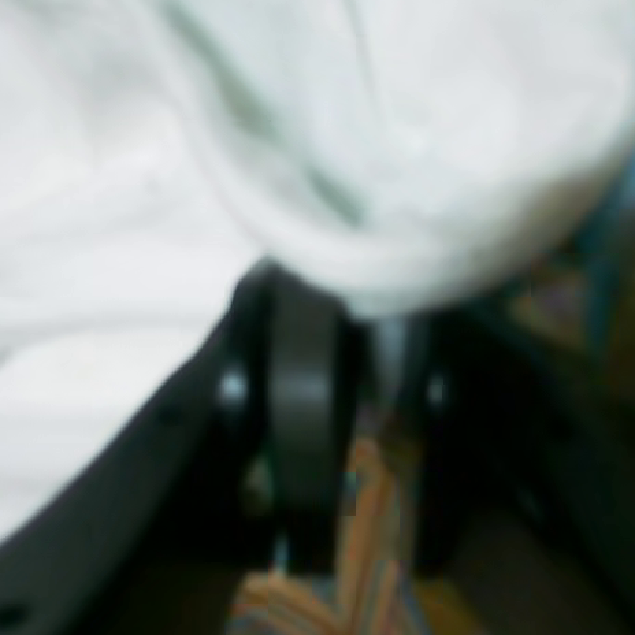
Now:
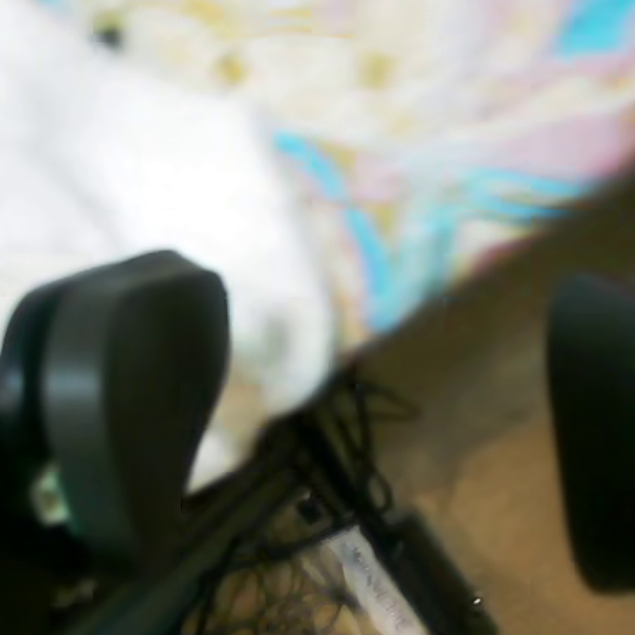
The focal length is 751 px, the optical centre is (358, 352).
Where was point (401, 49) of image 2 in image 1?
out of view
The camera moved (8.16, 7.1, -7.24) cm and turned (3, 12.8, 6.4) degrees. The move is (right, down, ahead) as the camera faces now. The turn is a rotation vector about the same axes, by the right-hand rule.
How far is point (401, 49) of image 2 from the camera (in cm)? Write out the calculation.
In image 1: out of view, so can't triangulate
Depth ~ 15.7 cm
